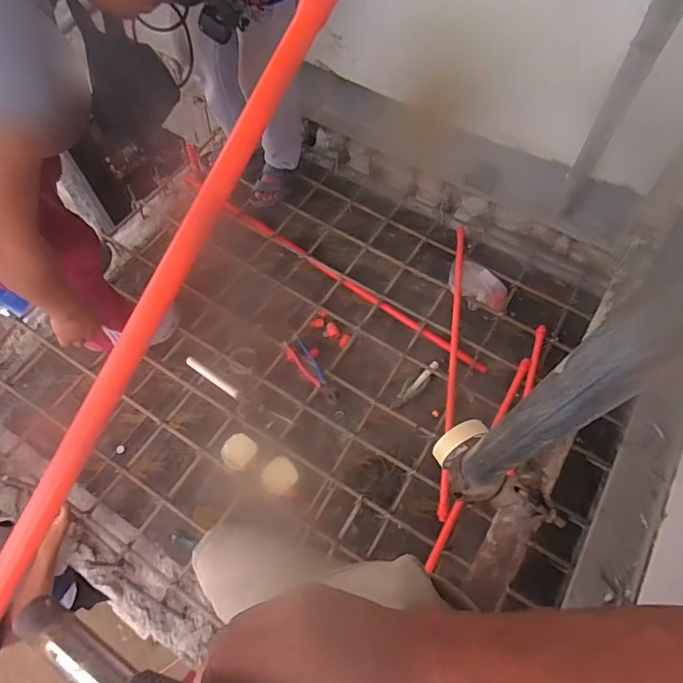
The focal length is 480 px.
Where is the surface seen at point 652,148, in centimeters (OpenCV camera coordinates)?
(71.6, -44.3, 109.7)

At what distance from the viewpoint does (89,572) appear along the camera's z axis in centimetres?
124.0

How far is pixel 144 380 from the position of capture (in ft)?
4.764

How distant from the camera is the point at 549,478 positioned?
0.633 m

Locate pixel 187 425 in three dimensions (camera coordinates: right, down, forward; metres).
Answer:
(-0.461, 0.253, 1.429)

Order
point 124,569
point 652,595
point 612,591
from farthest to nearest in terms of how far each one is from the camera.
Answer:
point 124,569, point 612,591, point 652,595

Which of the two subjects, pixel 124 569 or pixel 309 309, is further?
pixel 309 309

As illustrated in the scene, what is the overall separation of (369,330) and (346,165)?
2.367 ft

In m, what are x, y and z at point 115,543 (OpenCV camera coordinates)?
(-0.597, 0.534, 1.262)

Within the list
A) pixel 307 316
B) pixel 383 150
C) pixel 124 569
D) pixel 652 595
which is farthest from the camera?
pixel 383 150

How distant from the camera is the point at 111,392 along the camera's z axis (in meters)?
0.338

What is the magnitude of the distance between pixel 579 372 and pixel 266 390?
3.920 feet

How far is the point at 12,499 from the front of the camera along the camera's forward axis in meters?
1.345

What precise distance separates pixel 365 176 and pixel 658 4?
4.018ft

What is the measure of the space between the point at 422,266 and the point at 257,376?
663 mm

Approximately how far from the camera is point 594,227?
1.438 m

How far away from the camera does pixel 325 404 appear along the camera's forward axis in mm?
1420

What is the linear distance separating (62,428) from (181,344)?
1.382ft

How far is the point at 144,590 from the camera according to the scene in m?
1.221

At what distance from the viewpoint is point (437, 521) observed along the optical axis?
1.273m

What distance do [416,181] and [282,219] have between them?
20.04 inches

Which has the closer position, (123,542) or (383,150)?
(123,542)

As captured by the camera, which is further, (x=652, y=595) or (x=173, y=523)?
(x=173, y=523)
